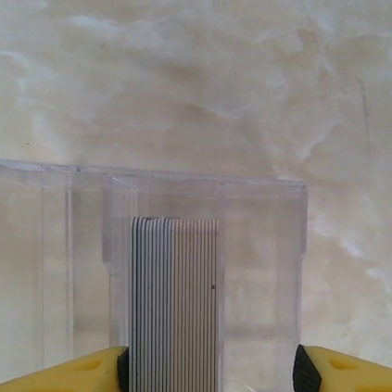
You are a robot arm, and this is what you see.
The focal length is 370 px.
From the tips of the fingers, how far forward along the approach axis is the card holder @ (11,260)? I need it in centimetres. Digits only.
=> 4.7
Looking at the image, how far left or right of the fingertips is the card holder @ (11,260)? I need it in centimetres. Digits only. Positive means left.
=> 7.6
